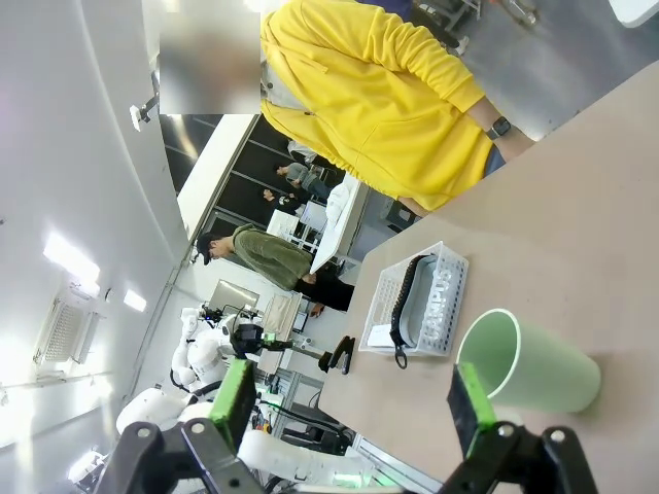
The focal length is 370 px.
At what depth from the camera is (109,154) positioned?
2377 millimetres

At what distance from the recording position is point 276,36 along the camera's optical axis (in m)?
0.742

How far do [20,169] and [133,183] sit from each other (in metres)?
1.543

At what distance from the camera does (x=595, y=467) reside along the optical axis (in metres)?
0.267

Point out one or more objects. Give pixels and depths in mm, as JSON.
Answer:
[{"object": "cup", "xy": [525, 364], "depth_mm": 267}]

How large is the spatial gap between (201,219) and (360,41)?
205.26 inches

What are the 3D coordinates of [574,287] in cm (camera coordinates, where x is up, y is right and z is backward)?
(-4.2, 31.4, -40.9)

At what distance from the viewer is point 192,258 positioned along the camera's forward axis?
5.499 meters

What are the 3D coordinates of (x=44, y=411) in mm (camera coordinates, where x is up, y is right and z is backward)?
(-1328, -2427, -2301)

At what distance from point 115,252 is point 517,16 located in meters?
4.236

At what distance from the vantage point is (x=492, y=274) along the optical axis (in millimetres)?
601

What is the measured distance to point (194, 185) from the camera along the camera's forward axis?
5521mm

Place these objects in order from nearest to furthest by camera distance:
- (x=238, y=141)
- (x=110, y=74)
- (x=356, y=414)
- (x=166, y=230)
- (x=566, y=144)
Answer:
(x=566, y=144), (x=356, y=414), (x=110, y=74), (x=166, y=230), (x=238, y=141)

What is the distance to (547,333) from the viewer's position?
11.88 inches

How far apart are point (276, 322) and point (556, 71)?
8.300 ft

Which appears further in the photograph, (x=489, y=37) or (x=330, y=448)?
(x=489, y=37)

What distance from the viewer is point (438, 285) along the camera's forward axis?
25.97 inches

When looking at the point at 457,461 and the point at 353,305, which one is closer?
the point at 457,461
